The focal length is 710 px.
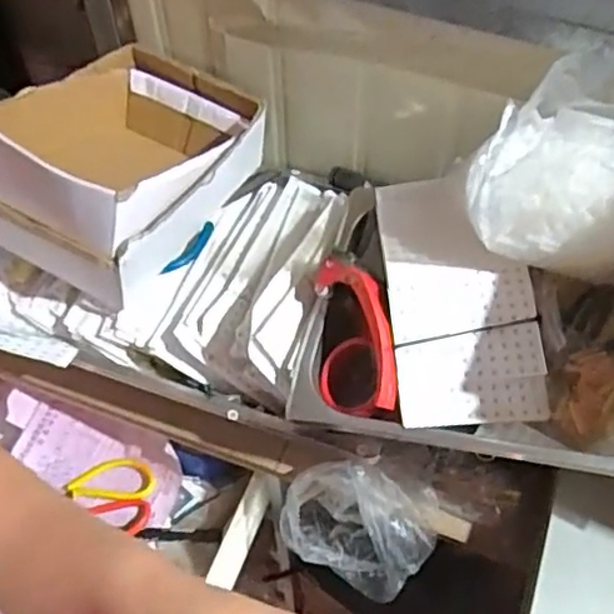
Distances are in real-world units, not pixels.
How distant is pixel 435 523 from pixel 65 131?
0.55 meters

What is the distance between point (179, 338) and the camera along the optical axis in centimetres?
68.5

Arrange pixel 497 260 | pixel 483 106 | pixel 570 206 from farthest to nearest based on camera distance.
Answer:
pixel 483 106 → pixel 497 260 → pixel 570 206

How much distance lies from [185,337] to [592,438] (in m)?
0.38

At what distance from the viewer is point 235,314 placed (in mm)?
702

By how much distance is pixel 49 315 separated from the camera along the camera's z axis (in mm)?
721

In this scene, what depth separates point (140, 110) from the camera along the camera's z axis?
2.635ft

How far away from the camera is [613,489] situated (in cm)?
61.3

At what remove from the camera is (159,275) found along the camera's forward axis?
73.9cm

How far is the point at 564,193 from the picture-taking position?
1.853 ft

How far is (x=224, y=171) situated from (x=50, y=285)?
205 mm

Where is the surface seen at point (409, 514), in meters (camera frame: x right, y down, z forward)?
(0.098, 0.198, 0.661)

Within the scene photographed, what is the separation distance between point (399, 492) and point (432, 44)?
0.42 metres

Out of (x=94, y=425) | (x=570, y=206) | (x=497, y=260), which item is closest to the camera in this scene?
(x=570, y=206)

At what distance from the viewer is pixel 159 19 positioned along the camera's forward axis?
2.562 ft

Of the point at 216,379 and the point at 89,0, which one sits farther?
the point at 89,0

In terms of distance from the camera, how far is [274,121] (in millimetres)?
849

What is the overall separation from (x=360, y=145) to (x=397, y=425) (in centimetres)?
35.9

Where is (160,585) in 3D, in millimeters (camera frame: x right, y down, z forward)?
(-57, 109, 277)

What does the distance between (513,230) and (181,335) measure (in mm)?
321

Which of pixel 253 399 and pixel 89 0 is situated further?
pixel 89 0

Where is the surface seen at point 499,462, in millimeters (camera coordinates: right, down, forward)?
(188, 152, 675)

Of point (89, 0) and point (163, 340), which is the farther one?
point (89, 0)
